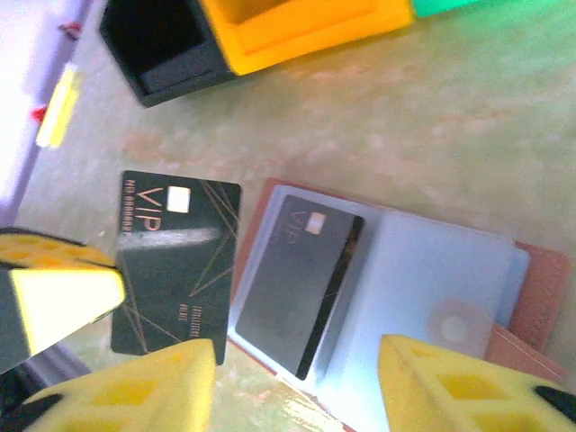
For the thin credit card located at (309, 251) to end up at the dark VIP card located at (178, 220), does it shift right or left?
Left.
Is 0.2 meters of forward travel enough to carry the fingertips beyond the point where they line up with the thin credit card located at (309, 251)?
Yep.
